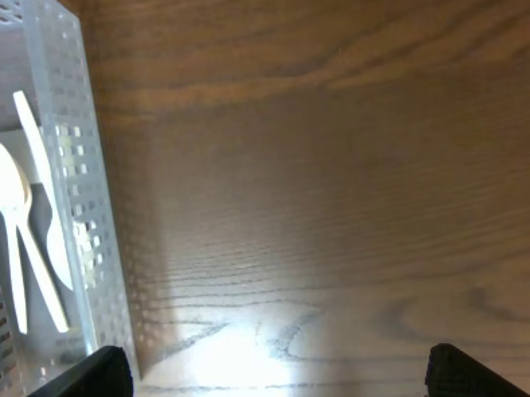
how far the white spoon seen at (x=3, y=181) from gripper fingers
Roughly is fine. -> About 33 cm.
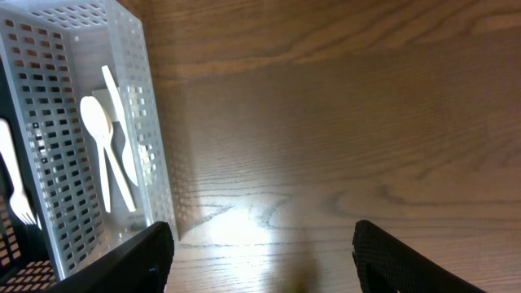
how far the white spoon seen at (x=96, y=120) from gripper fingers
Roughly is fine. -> About 33 cm.
